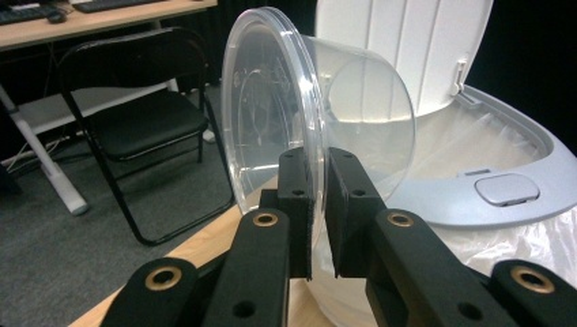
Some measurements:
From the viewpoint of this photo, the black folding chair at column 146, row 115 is 113 centimeters away.
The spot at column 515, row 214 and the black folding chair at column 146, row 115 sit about 120 centimeters from each other.
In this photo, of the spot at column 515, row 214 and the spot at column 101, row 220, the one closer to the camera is the spot at column 515, row 214.
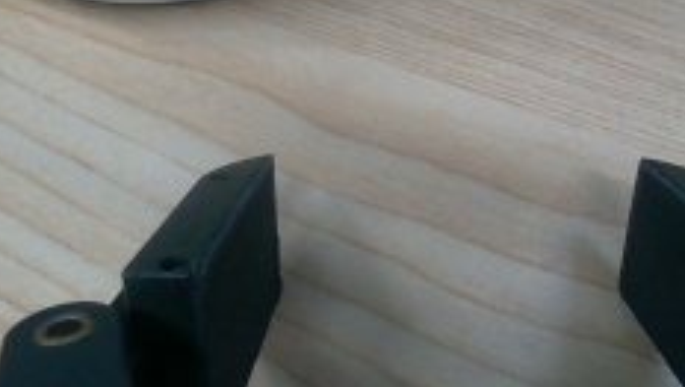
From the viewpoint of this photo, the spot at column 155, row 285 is 7 centimeters away.
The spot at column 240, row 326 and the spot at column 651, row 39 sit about 10 centimeters from each other.
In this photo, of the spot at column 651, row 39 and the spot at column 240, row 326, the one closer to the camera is the spot at column 240, row 326.
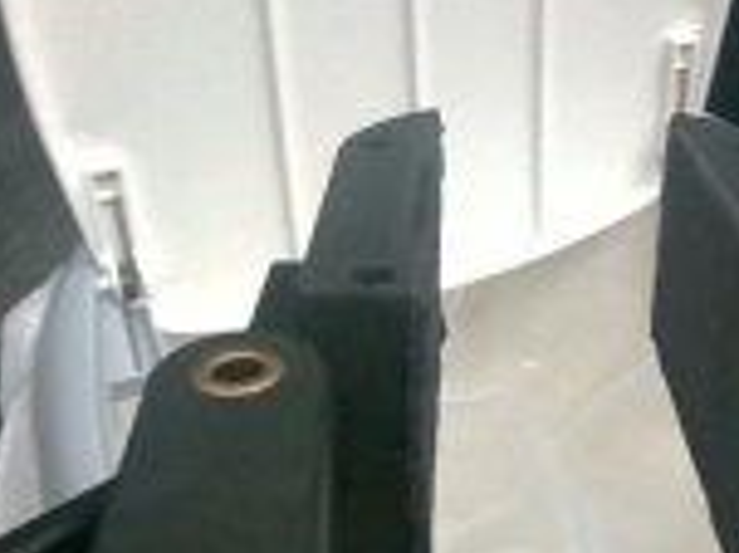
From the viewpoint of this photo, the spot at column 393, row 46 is 24 centimeters away.
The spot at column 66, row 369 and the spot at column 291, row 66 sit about 8 centimeters from each other.
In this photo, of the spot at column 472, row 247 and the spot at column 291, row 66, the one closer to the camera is the spot at column 291, row 66.
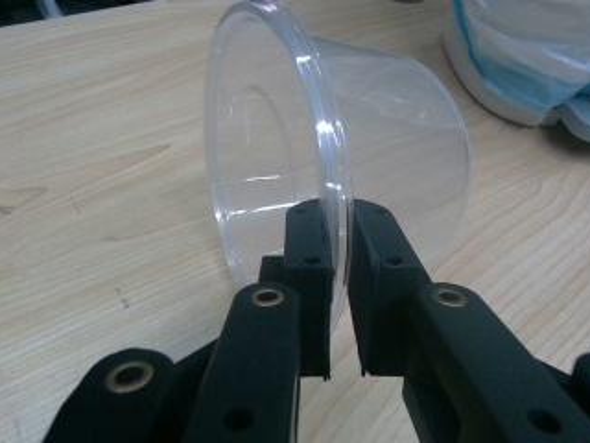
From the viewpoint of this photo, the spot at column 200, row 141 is 25 centimeters away.
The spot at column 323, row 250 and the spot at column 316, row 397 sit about 10 centimeters from each other.
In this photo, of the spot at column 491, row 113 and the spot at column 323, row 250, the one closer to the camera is the spot at column 323, row 250.
